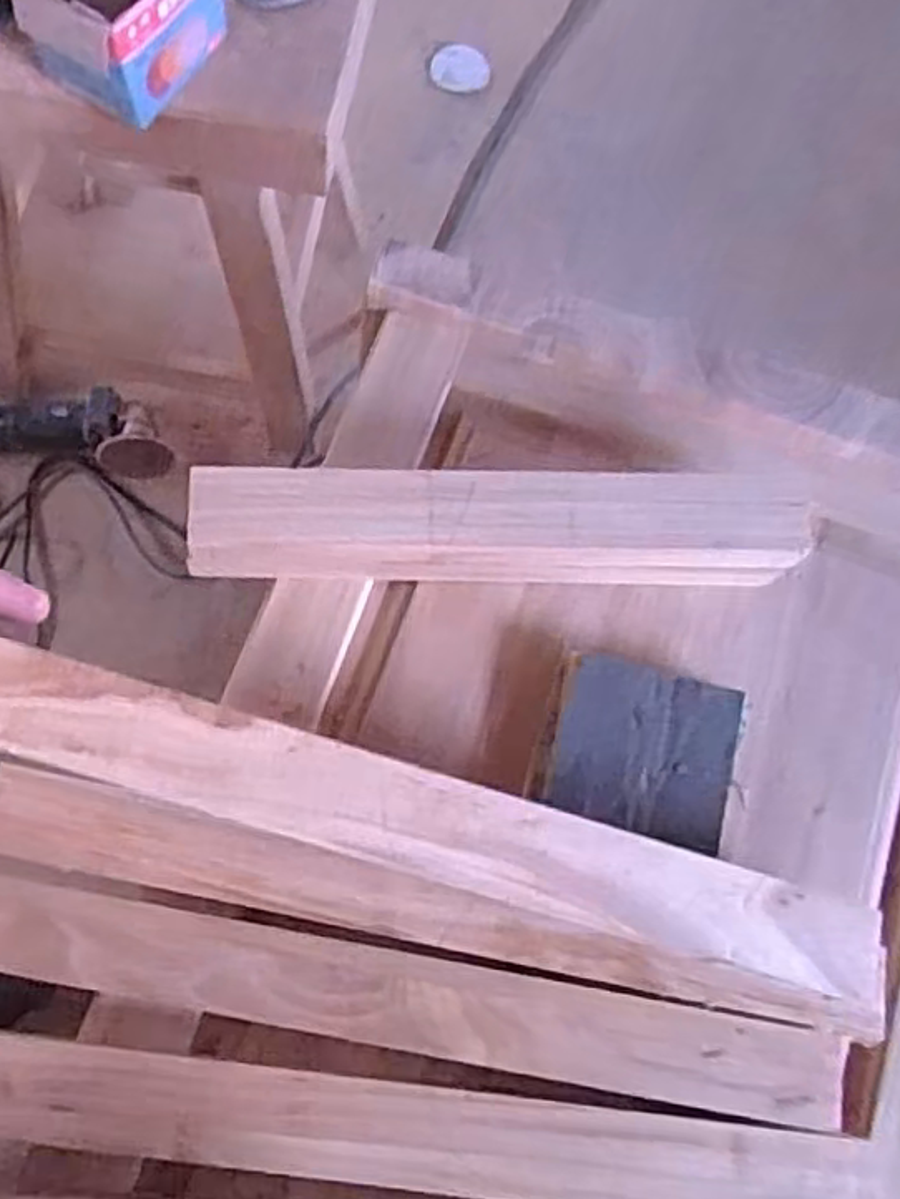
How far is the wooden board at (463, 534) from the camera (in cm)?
57.6
